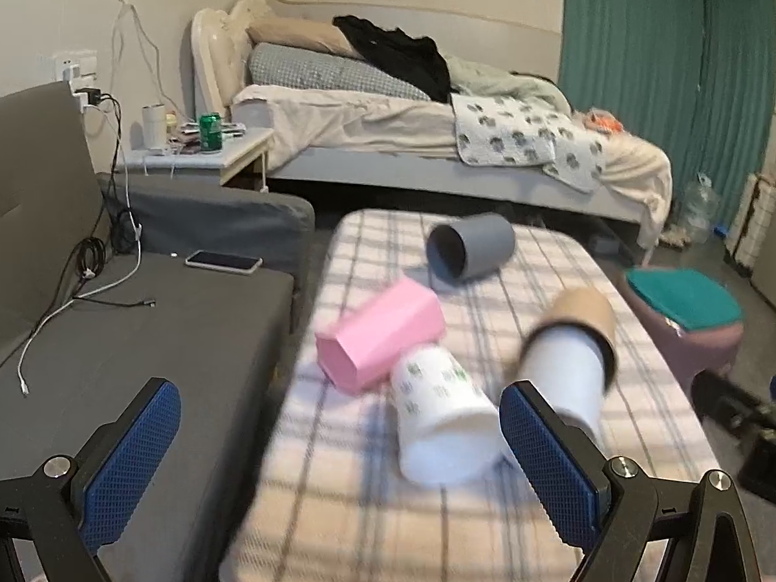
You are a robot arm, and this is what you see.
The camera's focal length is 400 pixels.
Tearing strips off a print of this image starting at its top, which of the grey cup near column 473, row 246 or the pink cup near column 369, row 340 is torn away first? The grey cup
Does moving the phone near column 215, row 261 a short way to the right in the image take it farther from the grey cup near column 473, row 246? No
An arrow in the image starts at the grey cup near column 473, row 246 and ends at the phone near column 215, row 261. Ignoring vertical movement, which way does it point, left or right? Left
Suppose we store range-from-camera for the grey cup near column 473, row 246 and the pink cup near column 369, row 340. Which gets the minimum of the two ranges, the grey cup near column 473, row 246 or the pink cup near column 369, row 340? The pink cup
